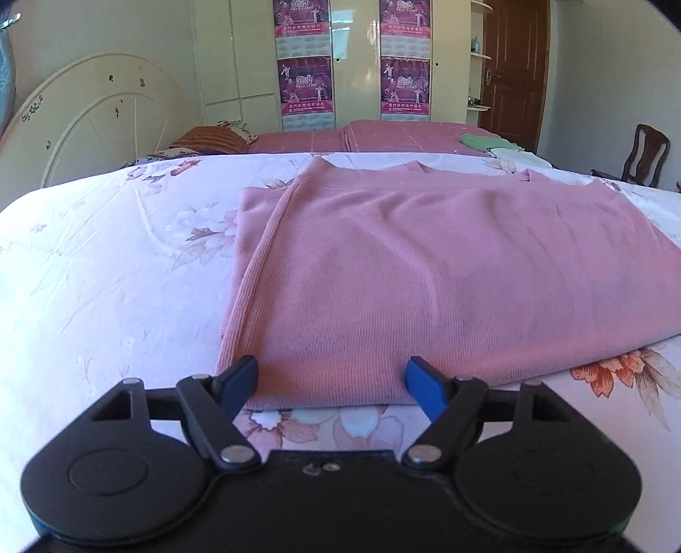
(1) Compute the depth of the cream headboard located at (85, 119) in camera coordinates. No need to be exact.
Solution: 75 cm
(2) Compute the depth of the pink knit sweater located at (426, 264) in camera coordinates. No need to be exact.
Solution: 22 cm
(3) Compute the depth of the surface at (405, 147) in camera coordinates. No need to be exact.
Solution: 129 cm
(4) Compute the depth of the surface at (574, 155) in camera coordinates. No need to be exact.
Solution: 232 cm
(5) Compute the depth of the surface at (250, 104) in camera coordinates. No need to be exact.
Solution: 205 cm
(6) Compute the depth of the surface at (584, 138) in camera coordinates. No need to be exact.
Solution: 210 cm
